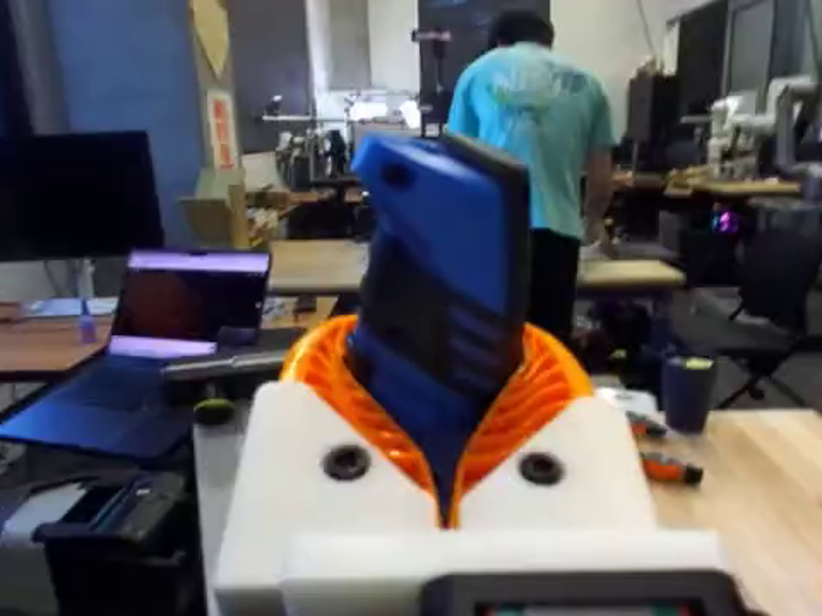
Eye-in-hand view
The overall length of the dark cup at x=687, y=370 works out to 10.7 centimeters.
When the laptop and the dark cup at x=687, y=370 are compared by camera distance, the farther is the laptop.
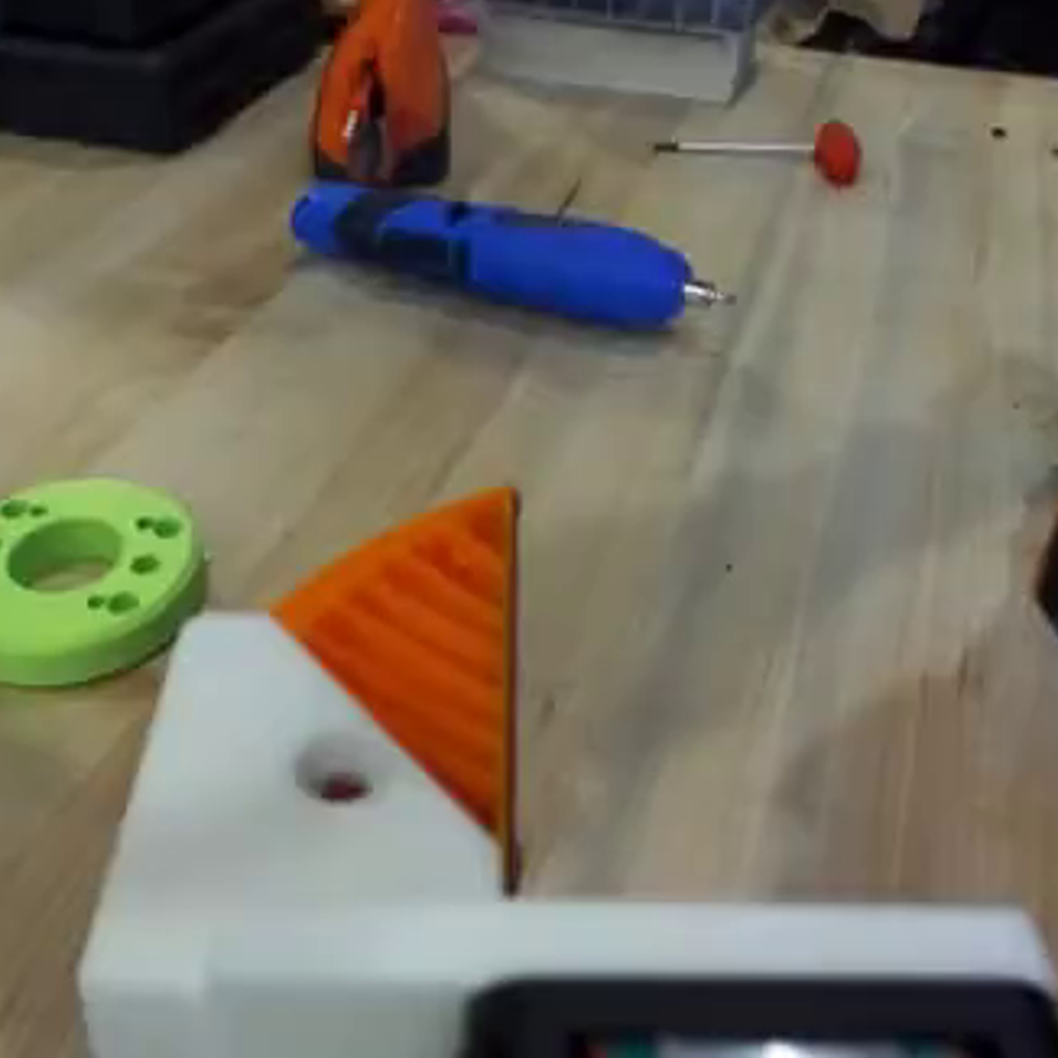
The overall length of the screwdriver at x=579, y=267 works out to 22.6 centimeters.
